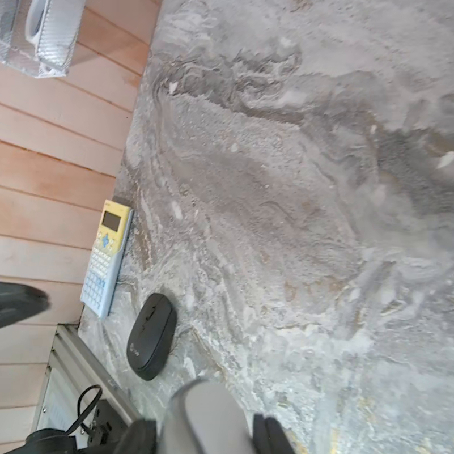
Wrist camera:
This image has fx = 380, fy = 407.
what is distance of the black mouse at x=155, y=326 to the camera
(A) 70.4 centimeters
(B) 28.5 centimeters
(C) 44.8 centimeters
C
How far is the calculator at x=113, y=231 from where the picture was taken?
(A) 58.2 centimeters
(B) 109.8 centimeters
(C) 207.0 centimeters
A
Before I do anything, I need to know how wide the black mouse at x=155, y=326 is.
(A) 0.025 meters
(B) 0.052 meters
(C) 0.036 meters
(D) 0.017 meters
B
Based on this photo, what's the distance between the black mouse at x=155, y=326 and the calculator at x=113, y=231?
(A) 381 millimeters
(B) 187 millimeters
B
